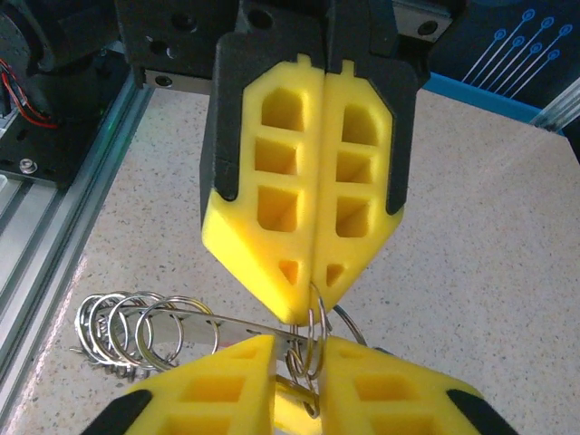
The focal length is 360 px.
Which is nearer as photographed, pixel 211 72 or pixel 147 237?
pixel 211 72

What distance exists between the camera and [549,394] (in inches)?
14.61

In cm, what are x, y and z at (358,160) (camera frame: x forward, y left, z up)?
(9.2, -1.7, 1.6)

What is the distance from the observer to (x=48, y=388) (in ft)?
0.83

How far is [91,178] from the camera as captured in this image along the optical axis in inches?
13.61

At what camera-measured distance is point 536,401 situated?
1.188 feet

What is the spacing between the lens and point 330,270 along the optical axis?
0.09m

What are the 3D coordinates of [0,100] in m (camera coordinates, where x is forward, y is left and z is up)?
(0.355, 0.294, 0.122)

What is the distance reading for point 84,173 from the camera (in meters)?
0.35

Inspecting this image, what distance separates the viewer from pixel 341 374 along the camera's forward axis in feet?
0.23

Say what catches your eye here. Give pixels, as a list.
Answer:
- keyring (316, 336)

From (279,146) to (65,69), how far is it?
1.025 ft

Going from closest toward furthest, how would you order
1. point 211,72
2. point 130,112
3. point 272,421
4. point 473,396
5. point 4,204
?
1. point 473,396
2. point 272,421
3. point 211,72
4. point 4,204
5. point 130,112

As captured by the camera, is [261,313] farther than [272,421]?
Yes

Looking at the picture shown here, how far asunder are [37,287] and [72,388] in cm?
8.6

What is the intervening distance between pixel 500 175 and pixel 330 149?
1.812ft

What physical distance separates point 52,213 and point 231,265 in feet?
0.99

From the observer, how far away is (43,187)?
12.90 inches
